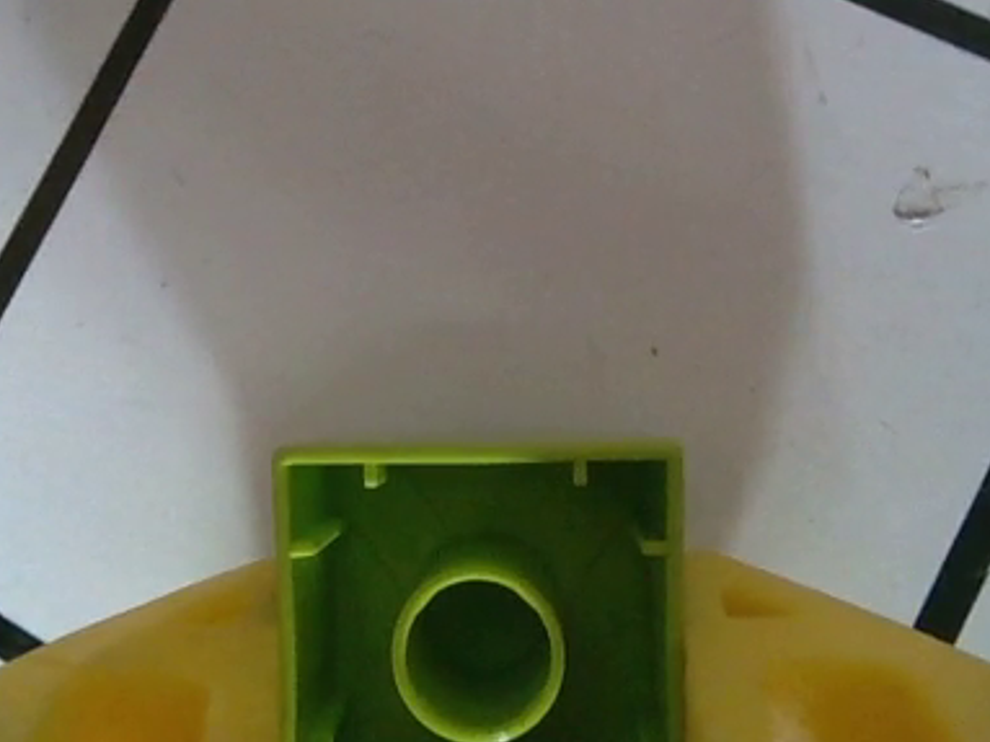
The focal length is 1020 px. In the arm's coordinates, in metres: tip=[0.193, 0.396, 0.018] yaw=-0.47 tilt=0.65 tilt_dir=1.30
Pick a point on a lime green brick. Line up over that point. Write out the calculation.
Lime green brick: at (479, 541)
Where the gripper would land: (479, 618)
Error right in the image ≈ 0.002 m
Error up in the image ≈ 0.008 m
Image right, in the arm's axes = (cos(yaw), sin(yaw)) = (cos(-0.47), sin(-0.47)) = (0.892, -0.453)
Image up, in the arm's axes = (-sin(yaw), cos(yaw)) = (0.453, 0.892)
Move = error right × image right + error up × image up = 0.002 × (0.892, -0.453) + 0.008 × (0.453, 0.892) = (0.005, 0.006) m
New position = tip + move = (0.193, 0.396) + (0.005, 0.006) = (0.198, 0.402) m
Distance to move = √(0.005² + 0.006²) = 0.008 m
Already lined up (within 0.02 m)? 0.008 < 0.02, so yes
